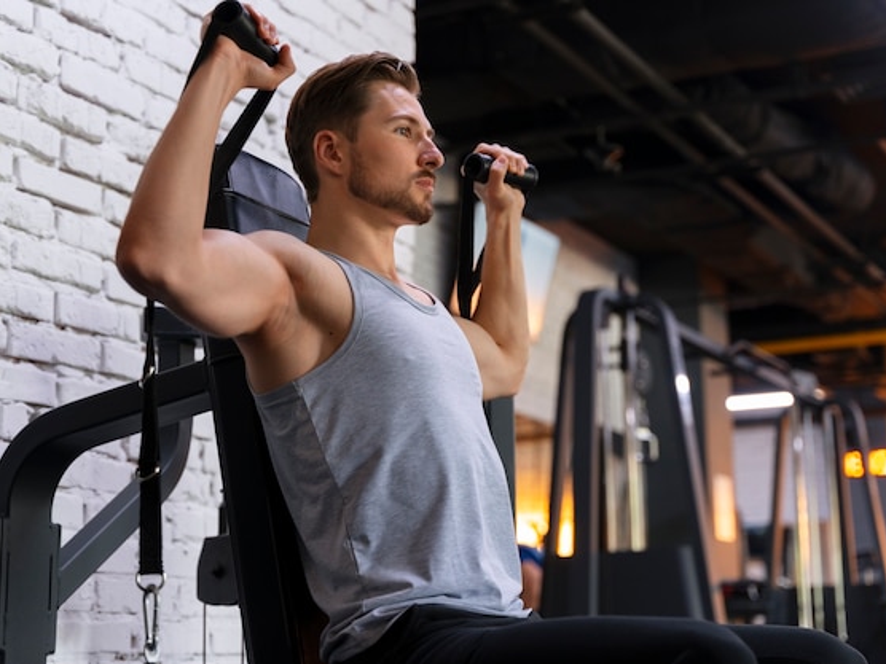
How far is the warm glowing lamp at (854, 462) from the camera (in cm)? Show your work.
Endpoints: (853, 449), (855, 479)
Real size ≈ 15.3 cm
Size in the image = √((855 - 853)² + (479 - 449)²) = 30 px
Focal length ≈ 1420 px
Distance = focal length × real size / size in the image = 1420 × 15.3 / 30 = 724.2 cm
